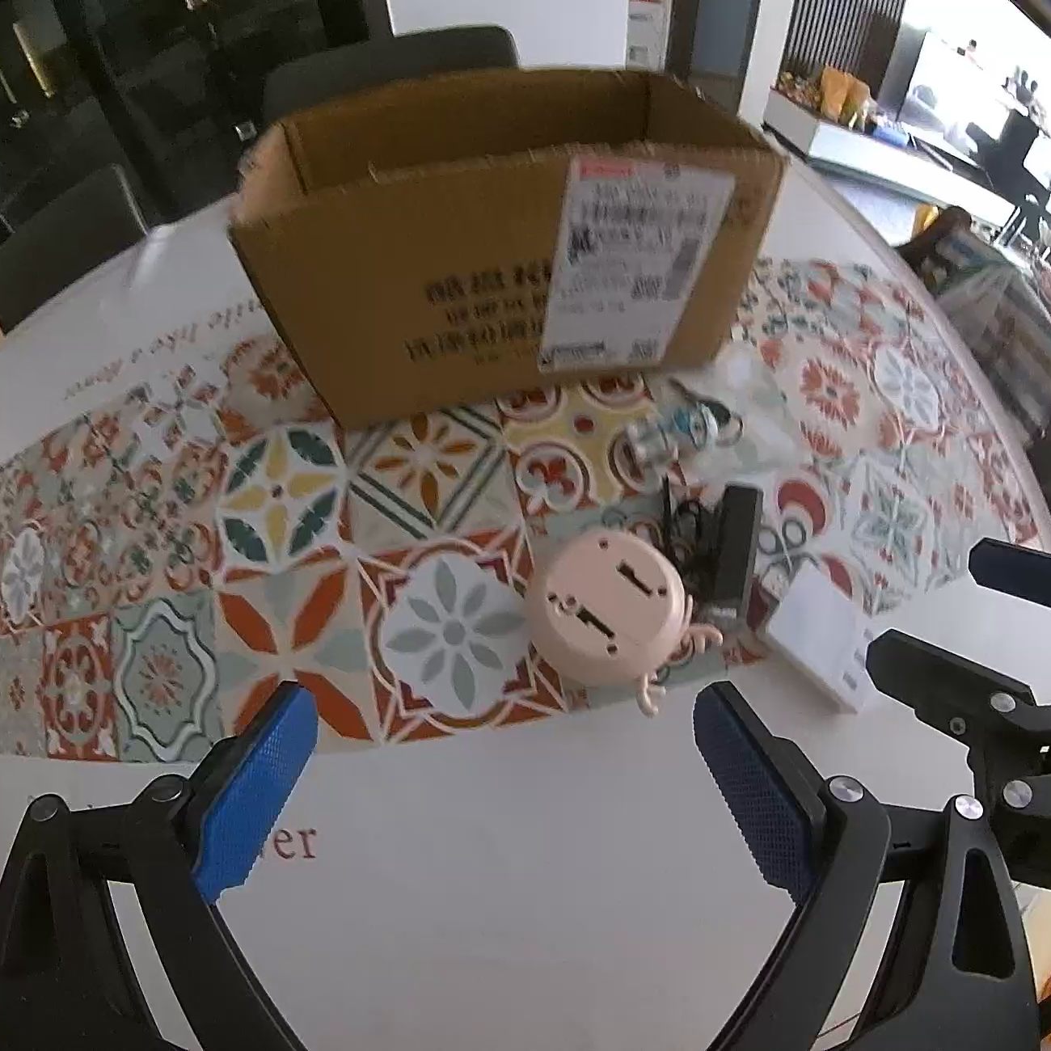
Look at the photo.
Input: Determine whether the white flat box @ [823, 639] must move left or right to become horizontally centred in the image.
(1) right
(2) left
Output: (2) left
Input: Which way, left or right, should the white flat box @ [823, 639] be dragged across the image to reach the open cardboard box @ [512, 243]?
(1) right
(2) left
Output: (2) left
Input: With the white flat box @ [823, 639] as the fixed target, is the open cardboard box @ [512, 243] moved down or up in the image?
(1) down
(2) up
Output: (1) down
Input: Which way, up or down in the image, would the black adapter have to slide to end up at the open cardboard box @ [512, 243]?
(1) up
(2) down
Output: (1) up
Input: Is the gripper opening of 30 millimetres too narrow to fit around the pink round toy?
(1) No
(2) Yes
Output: (2) Yes
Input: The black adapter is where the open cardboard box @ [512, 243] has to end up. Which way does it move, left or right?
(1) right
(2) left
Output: (1) right
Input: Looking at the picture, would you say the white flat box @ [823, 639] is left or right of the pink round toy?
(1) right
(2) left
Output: (1) right
